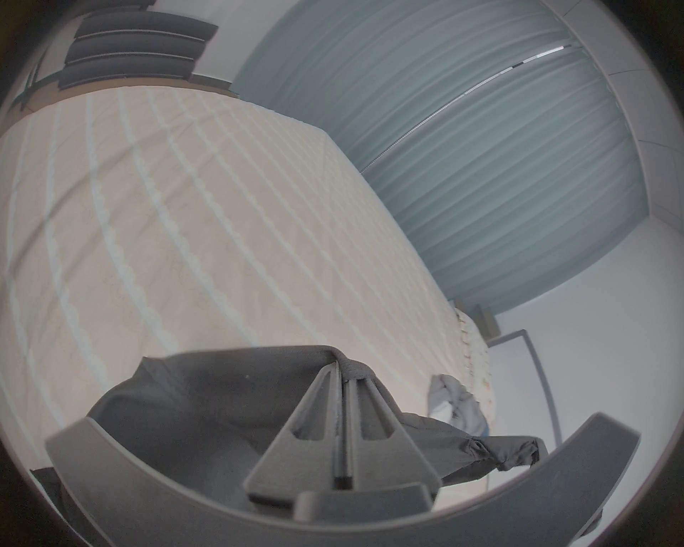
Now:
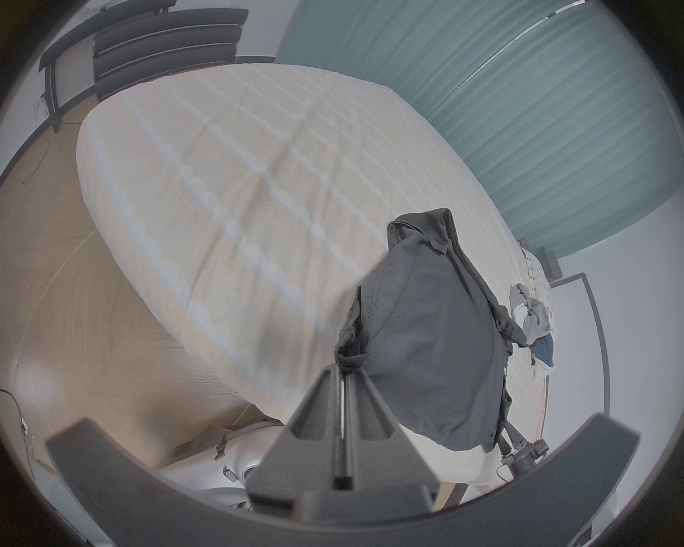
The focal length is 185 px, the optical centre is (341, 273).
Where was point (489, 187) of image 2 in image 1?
[422, 244]
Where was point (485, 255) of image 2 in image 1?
[386, 353]
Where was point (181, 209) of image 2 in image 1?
out of view
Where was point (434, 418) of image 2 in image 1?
out of view
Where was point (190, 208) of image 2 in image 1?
out of view
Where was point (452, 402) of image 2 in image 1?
out of view
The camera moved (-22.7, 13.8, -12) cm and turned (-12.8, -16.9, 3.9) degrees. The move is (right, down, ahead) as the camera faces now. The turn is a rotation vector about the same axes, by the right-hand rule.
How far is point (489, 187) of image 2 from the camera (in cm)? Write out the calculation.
Match in image 1: (422, 244)
Lens distortion: too large to triangulate
Estimated depth ~ 115.8 cm
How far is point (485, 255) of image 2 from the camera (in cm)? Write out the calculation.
Match in image 1: (386, 353)
Lens distortion: too large to triangulate
Estimated depth ~ 48.8 cm
